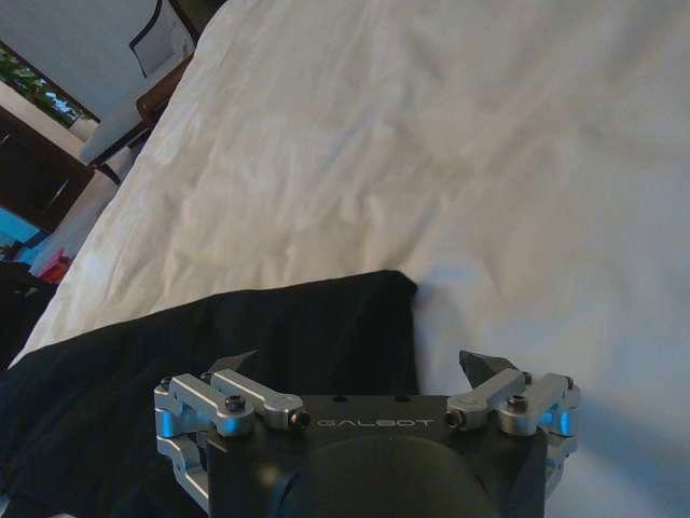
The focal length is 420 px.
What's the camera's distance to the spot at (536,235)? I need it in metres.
approx. 0.238 metres
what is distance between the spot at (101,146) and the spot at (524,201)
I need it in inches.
approx. 152.6 inches
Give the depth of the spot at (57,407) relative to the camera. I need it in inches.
approx. 16.4 inches
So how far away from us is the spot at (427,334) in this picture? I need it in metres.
approx. 0.251 metres
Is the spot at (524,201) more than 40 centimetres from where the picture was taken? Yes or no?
no
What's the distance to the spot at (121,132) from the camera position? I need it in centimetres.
approx. 330.9 centimetres
